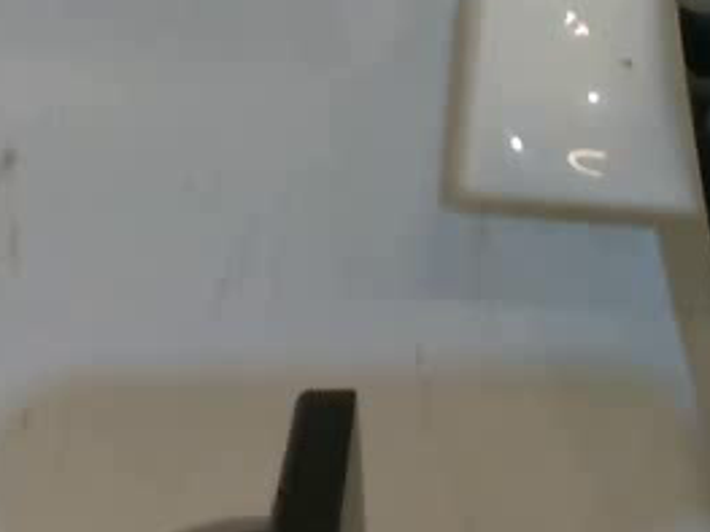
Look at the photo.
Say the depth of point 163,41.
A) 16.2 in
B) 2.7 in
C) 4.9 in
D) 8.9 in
D)
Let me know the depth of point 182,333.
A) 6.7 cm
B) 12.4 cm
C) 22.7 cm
C)
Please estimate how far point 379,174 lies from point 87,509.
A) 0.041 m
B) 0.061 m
B)
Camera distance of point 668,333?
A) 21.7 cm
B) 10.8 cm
A)
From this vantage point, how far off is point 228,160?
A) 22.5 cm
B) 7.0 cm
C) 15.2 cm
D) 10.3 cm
A)
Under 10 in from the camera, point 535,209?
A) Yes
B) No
A)
